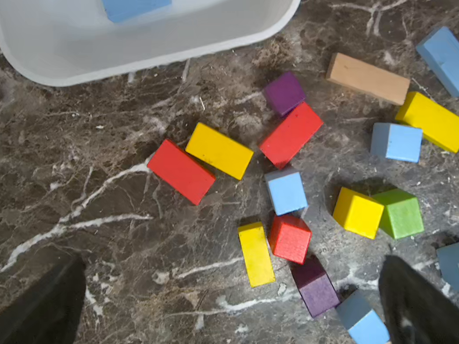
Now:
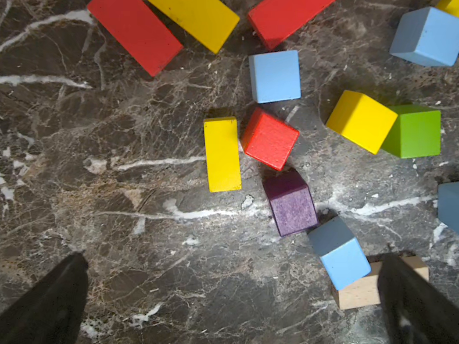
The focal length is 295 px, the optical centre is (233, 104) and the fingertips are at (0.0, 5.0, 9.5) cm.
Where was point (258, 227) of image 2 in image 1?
[294, 308]
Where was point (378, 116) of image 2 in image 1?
[369, 209]
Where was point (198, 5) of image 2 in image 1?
[223, 149]
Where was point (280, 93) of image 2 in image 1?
[290, 207]
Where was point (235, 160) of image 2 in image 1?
[266, 257]
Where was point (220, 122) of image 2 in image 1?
[250, 231]
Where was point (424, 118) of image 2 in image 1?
[405, 205]
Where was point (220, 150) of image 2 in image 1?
[254, 252]
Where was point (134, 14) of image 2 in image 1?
[179, 164]
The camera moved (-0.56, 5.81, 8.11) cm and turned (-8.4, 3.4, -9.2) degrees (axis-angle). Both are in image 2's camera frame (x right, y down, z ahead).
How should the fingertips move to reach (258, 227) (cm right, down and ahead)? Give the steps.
In image 1: (294, 308)
Lens distortion: small, but non-square pixels can throw off triangulation
Estimated depth ~ 23.7 cm
Right of the camera ~ 2.1 cm
Down from the camera ~ 9.2 cm
Offset = (right, down, depth) - fingertips = (2.1, 9.2, 23.7) - (0.0, 5.0, 9.5) = (2.1, 4.2, 14.2) cm
Is that point where the fingertips would close? no
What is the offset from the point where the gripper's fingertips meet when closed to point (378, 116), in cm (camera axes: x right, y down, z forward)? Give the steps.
In image 1: (369, 209)
Lens distortion: small, but non-square pixels can throw off triangulation
Estimated depth ~ 20.0 cm
Right of the camera = (x - centre x) * depth / focal length = (378 - 233) * 20.0 / 295 = 9.8 cm
Down from the camera = (y - centre y) * depth / focal length = (116 - 104) * 20.0 / 295 = 0.8 cm
Offset = (right, down, depth) - fingertips = (9.8, 0.8, 20.0) - (0.0, 5.0, 9.5) = (9.8, -4.2, 10.5) cm
Is that point where the fingertips would close? no
